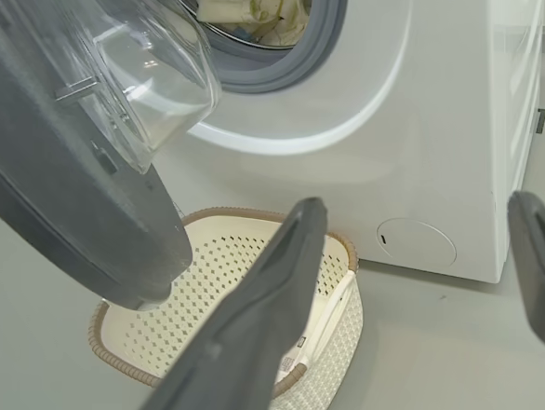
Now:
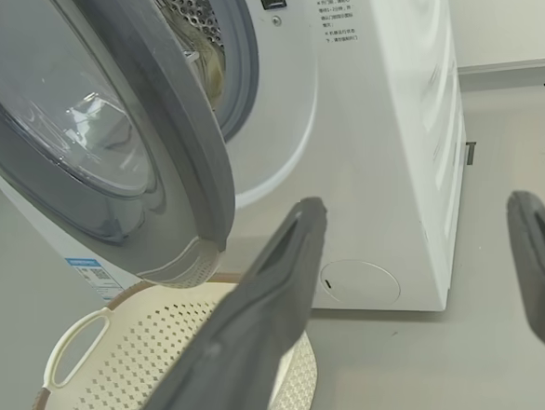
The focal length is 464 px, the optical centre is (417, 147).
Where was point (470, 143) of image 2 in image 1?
[542, 109]
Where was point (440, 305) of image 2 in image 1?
[495, 277]
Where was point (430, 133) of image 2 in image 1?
[514, 98]
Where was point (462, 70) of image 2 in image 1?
out of view
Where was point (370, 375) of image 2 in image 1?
[415, 334]
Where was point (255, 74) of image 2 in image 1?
[341, 12]
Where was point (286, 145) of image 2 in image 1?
[363, 93]
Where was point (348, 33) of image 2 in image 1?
out of view
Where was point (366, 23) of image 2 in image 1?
out of view
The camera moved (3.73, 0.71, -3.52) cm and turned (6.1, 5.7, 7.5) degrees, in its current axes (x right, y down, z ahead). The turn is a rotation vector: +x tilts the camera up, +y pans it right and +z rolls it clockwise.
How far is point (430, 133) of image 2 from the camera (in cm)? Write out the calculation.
Same point in image 1: (514, 98)
Lens distortion: small
With the camera's turn undone = (514, 98) rotated by (-6.1, -5.7, -7.5) degrees = (462, 139)
Parallax in x = 462 - 430 = 32 px
Pixels from centre = 462 - 417 = 45 px
Depth = (focal length * move right - pixels from centre * move ahead) / parallax = (464 * 3.73 - 45 * (-3.52)) / 32 = (1730.72 - (-158.4)) / 32 = 1889.12 / 32 = 59.0 cm
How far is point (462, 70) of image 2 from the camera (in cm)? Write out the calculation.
Same point in image 1: out of view, so can't triangulate
Depth by eye ≈ 112.3 cm
